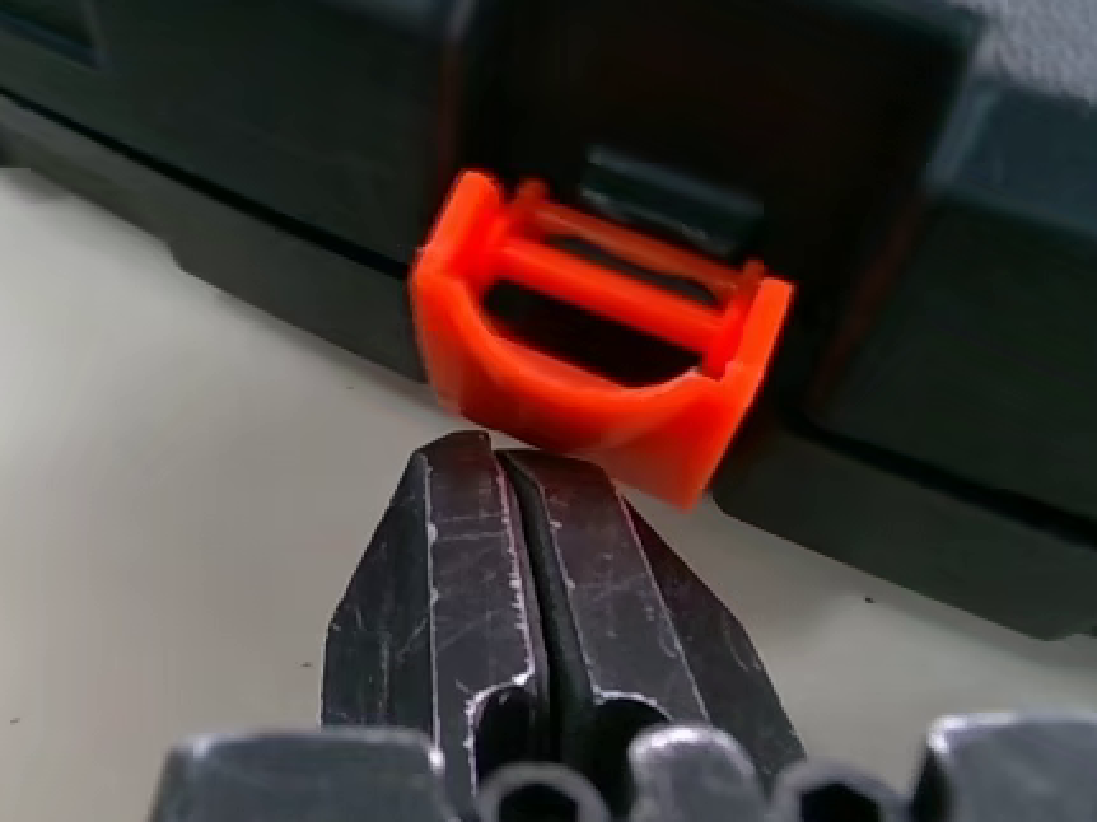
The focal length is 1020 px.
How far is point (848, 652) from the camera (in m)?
0.11
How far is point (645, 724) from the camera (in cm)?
6.2
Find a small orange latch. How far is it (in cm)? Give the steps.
Location: (660, 436)
Opposite edges: (419, 261), (751, 398)
Span in pixels = √((751 − 419)² + (398 − 261)²) = 359 px
Real span ≈ 2.7 cm
Depth = focal length × real span / span in pixels = 1020 × 2.7 / 359 = 7.7 cm
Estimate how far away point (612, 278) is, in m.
0.08
